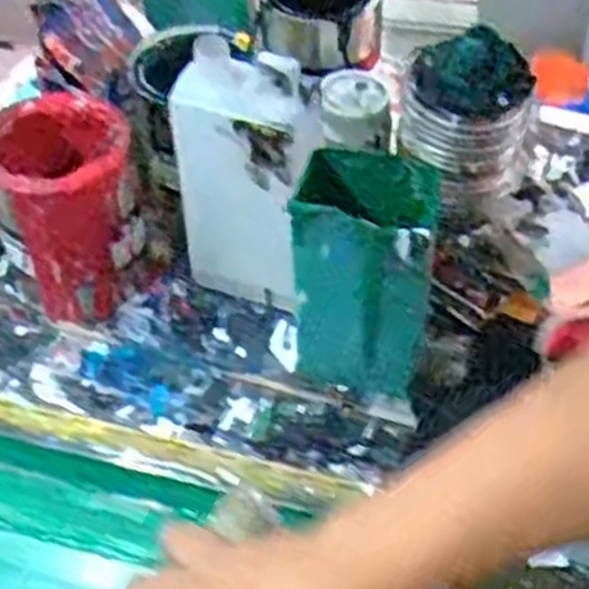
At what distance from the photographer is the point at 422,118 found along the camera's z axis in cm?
80.0

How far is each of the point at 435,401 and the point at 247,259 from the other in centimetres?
18.6

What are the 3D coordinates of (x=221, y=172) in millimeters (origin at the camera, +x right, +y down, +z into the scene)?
(-52, -88, 736)

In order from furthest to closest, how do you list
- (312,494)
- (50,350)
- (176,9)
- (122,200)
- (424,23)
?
(424,23) > (176,9) > (50,350) > (122,200) > (312,494)

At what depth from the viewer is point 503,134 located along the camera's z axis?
794 mm

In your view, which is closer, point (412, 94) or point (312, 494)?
point (312, 494)

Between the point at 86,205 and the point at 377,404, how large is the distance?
26.0cm

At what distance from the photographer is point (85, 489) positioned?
0.703 metres

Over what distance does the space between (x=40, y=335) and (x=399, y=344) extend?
30.2 cm

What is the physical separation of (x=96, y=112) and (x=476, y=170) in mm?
300

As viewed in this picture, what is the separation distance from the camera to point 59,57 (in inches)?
32.27

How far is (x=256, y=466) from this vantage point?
2.133ft

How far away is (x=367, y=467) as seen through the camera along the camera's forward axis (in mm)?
753

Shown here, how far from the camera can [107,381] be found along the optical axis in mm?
803

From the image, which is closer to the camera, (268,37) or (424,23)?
(268,37)

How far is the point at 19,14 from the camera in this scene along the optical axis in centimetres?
228.1

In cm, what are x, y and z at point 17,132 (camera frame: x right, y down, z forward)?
(-20.6, -12.1, 77.0)

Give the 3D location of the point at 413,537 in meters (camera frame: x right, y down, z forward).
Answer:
(0.051, 0.104, 0.434)

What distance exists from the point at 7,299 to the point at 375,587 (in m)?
0.511

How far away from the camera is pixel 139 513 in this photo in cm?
68.3

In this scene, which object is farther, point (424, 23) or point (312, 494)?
point (424, 23)

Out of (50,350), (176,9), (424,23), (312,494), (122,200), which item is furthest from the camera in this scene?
(424,23)

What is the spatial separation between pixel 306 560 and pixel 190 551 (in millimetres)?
72
